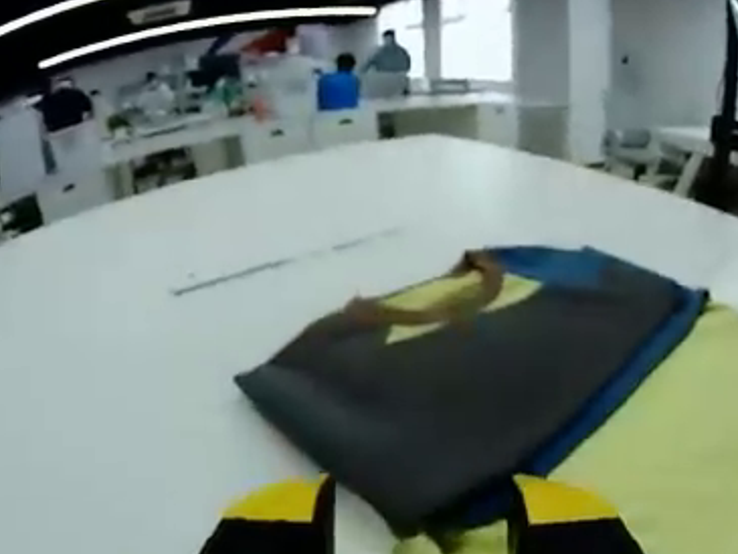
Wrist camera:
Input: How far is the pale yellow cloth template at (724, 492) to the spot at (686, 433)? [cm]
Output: approx. 4.5 centimetres
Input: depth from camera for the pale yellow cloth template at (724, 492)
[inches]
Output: approx. 5.3 inches
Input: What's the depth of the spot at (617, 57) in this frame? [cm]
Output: approx. 374.6 centimetres
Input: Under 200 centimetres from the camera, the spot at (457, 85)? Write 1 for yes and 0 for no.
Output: 0
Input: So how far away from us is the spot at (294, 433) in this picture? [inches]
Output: approx. 8.5 inches
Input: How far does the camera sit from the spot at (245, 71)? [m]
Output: approx. 5.588 metres
